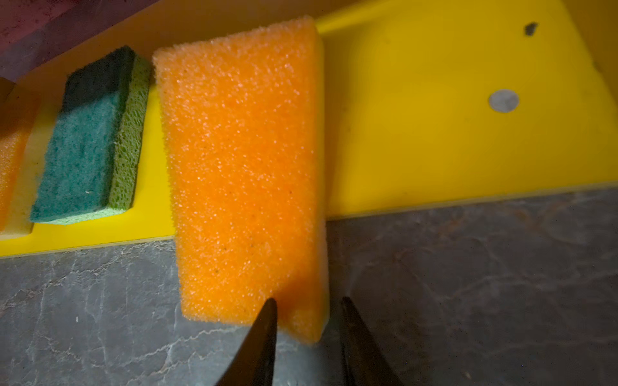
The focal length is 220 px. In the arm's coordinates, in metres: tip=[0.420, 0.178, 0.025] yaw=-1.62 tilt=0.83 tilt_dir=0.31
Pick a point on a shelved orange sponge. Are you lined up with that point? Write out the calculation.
Shelved orange sponge: at (239, 85)
Going straight down, the gripper lands at: (302, 311)
Offset right in the image ≈ -0.019 m
Offset up in the image ≈ 0.092 m
Image right, in the arm's axes = (cos(yaw), sin(yaw)) = (cos(-1.62), sin(-1.62)) = (-0.049, -0.999)
Image up, in the arm's axes = (-sin(yaw), cos(yaw)) = (0.999, -0.049)
Move = offset right × image right + offset up × image up = -0.019 × (-0.049, -0.999) + 0.092 × (0.999, -0.049) = (0.093, 0.014) m
Target = tip + move = (0.420, 0.178) + (0.093, 0.014) = (0.513, 0.192) m
Distance to move = √(0.093² + 0.014²) = 0.094 m
Lined up (within 0.02 m)? 0.094 ≥ 0.02, so no
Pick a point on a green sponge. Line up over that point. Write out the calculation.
Green sponge: at (87, 188)
Going straight down, the gripper lands at: (302, 311)
Offset right in the image ≈ -0.131 m
Offset up in the image ≈ 0.060 m
Image right, in the arm's axes = (cos(yaw), sin(yaw)) = (cos(-1.62), sin(-1.62)) = (-0.049, -0.999)
Image up, in the arm's axes = (-sin(yaw), cos(yaw)) = (0.999, -0.049)
Move = offset right × image right + offset up × image up = -0.131 × (-0.049, -0.999) + 0.060 × (0.999, -0.049) = (0.066, 0.128) m
Target = tip + move = (0.420, 0.178) + (0.066, 0.128) = (0.486, 0.306) m
Distance to move = √(0.066² + 0.128²) = 0.144 m
Lined up before the move (within 0.02 m)? 0.144 ≥ 0.02, so no
